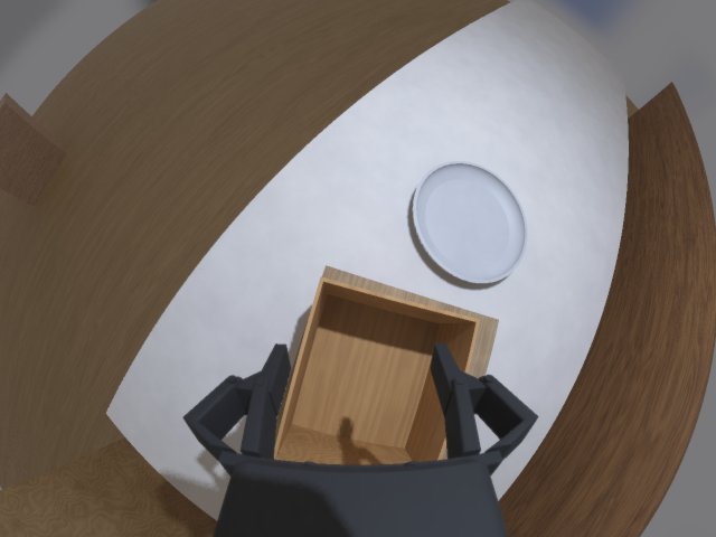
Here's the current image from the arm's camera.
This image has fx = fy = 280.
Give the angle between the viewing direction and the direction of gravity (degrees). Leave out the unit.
12
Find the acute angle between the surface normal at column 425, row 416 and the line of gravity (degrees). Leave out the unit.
90
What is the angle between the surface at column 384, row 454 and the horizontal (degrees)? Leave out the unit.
90
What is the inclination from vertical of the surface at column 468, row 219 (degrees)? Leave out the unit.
90
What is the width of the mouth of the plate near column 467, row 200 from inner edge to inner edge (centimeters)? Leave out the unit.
17.8
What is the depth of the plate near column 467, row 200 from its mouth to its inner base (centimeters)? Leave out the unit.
1.9
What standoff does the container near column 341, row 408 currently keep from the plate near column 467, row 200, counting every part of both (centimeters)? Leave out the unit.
5.8
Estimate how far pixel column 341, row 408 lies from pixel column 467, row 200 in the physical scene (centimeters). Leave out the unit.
34.1
